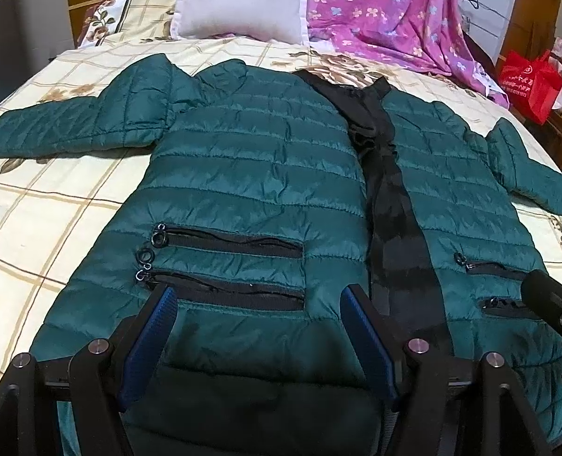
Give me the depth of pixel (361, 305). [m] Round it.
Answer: 0.10
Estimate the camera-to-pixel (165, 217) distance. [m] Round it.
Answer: 0.21
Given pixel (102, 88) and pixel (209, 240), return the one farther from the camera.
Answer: pixel (102, 88)
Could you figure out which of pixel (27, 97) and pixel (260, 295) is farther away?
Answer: pixel (27, 97)
